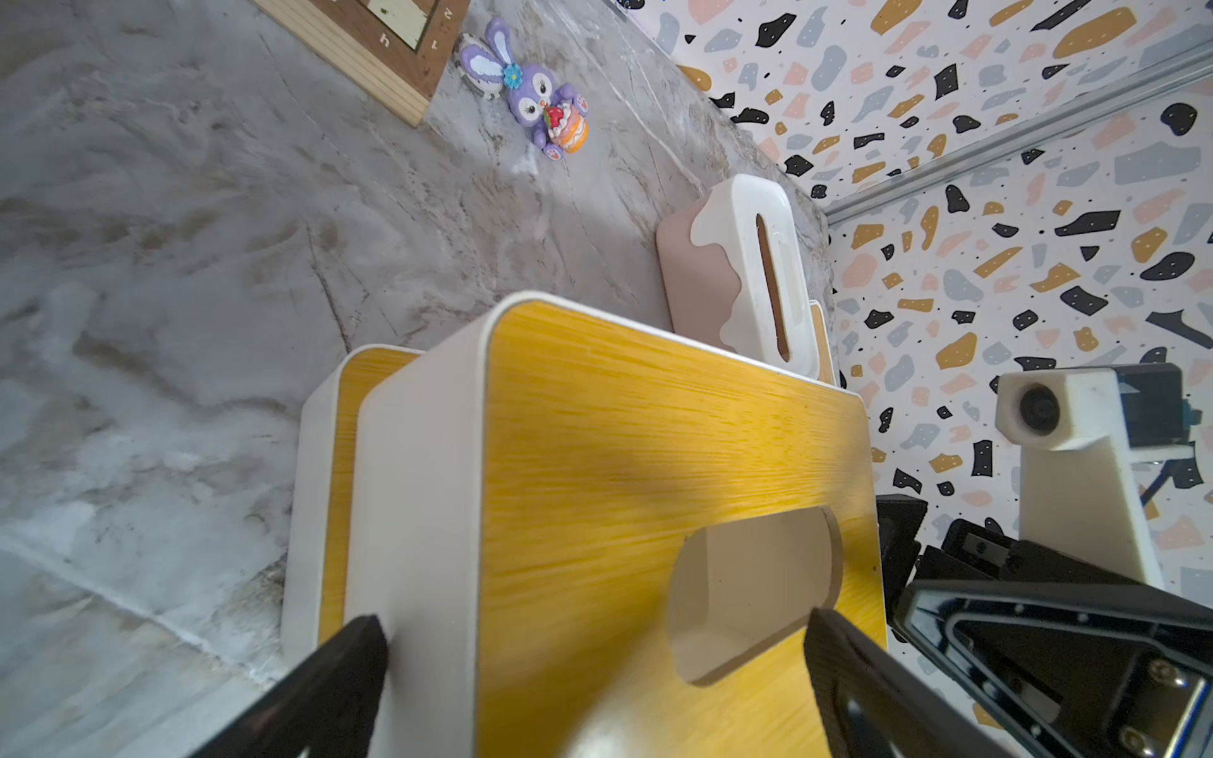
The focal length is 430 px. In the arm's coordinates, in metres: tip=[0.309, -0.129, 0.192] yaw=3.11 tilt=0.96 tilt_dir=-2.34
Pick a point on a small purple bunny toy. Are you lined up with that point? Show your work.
Small purple bunny toy: pixel (549, 108)
Where the gripper would land if lowered vertically: (600, 635)
Gap right in the image ≈ 0.085 m (measured parallel to the ground, though from here the point appears left of the landing spot)
Gap up in the image ≈ 0.274 m
Image right, in the arm's axes = (cos(yaw), sin(yaw)) = (cos(3.11), sin(3.11)) = (-1.000, 0.032)
Image up, in the arm's axes = (-sin(yaw), cos(yaw)) = (-0.032, -1.000)
Move = gap right × image right + gap up × image up = 0.085 × (-1.000, 0.032) + 0.274 × (-0.032, -1.000) = (-0.094, -0.271) m
Target = tip + move = (0.309, -0.129) + (-0.094, -0.271) = (0.215, -0.400) m
Length of the move = √((-0.094)² + (-0.271)²) = 0.287 m
Lined up (within 0.02 m)? 0.287 ≥ 0.02, so no
